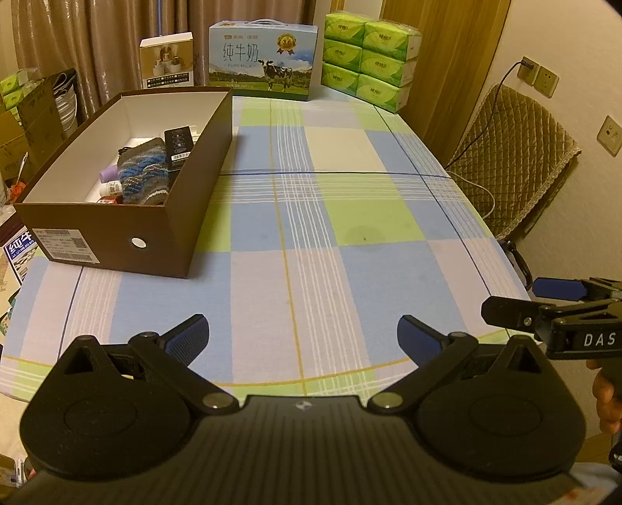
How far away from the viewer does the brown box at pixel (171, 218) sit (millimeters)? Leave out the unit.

265

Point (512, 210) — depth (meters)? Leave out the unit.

0.755

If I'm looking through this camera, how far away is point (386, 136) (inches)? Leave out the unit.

25.1

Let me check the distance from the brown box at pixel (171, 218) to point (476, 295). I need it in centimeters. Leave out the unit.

40.9

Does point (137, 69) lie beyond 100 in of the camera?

no

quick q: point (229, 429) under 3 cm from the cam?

no

